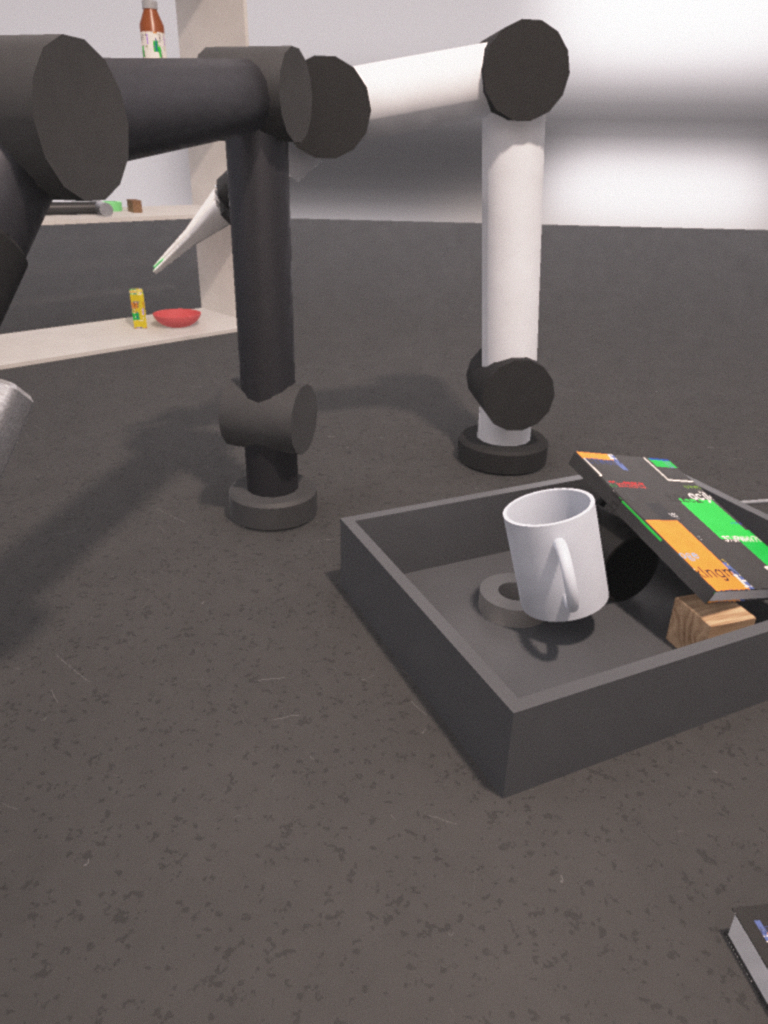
- depth reading for pixel (250, 354): 77.7cm
- pixel (512, 330) distance from the book at (681, 525): 37.5cm
- camera range to the book at (681, 525): 67.9cm
- nearest pick (the mug at (553, 546), pixel (694, 259)): the mug at (553, 546)
- pixel (729, 696) depth from viewpoint: 57.1cm
- which nearer pixel (606, 722) or pixel (702, 945): pixel (702, 945)
- camera-to-pixel (689, 706) distance: 55.3cm
